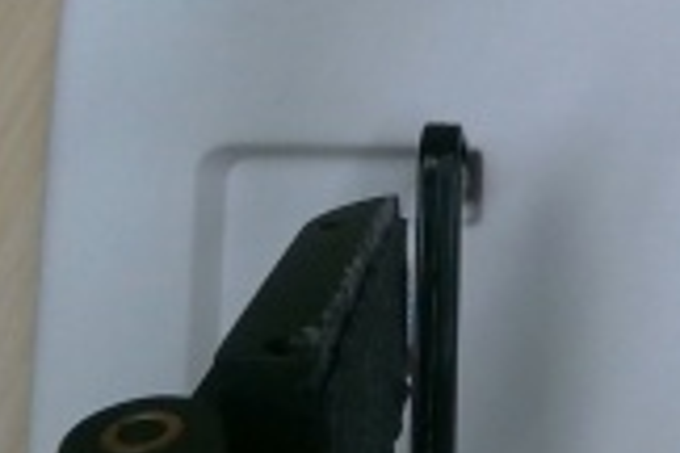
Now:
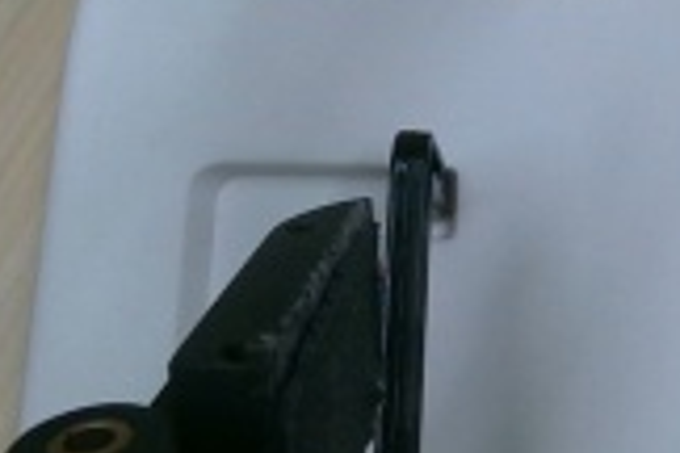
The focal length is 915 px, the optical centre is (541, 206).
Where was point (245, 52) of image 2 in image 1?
[251, 23]
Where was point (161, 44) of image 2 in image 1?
[161, 14]
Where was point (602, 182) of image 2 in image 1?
[636, 163]
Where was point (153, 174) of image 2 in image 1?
[158, 156]
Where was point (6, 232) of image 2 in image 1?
[3, 212]
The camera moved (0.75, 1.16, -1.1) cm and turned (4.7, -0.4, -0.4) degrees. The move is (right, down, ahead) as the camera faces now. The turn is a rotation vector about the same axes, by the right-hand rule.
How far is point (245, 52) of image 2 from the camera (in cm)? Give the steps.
In image 1: (251, 23)
Lens distortion: small
Without the rotation = (251, 23) rotated by (-4.7, 0.4, 0.4) degrees = (263, 98)
Shift in y = 98 − 52 = 46 px
Pixels from centre = 98 − 206 = -108 px
Depth = (focal length × move down − pixels from centre × move ahead) / shift = (915 × 1.16 − (-108) × (-1.1)) / 46 = (1061.4 − 118.8) / 46 = 942.6 / 46 = 20.5 cm
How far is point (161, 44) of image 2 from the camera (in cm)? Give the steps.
In image 1: (161, 14)
Lens distortion: small
Without the rotation = (161, 14) rotated by (-4.7, 0.4, 0.4) degrees = (175, 89)
Shift in y = 89 − 44 = 45 px
Pixels from centre = 89 − 206 = -117 px
Depth = (focal length × move down − pixels from centre × move ahead) / shift = (915 × 1.16 − (-117) × (-1.1)) / 45 = (1061.4 − 128.7) / 45 = 932.7 / 45 = 20.7 cm
